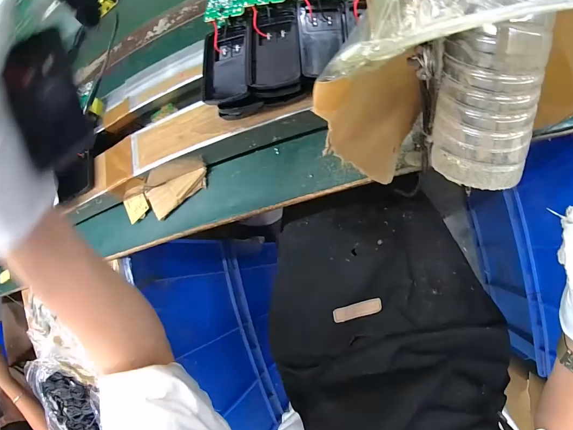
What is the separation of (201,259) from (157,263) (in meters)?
0.16

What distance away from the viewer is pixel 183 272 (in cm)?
58.8

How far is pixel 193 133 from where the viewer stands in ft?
1.05

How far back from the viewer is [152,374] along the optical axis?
259 mm

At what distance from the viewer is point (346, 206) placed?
0.44 m

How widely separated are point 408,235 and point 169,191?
331 millimetres

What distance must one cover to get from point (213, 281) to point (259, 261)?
202 millimetres

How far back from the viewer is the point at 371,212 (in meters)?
0.45

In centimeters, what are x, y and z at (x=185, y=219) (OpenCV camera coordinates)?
(-12.0, 0.6, 37.8)

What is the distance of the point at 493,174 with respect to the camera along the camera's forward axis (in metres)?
0.17

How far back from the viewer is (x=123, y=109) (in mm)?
353

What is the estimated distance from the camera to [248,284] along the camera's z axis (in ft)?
2.63

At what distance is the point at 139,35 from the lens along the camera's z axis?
43.6cm

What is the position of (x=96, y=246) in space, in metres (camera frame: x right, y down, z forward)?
(-0.269, 0.043, 0.406)

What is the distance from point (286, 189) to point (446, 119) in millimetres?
199

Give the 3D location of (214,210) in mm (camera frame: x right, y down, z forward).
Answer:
(-82, -5, 368)
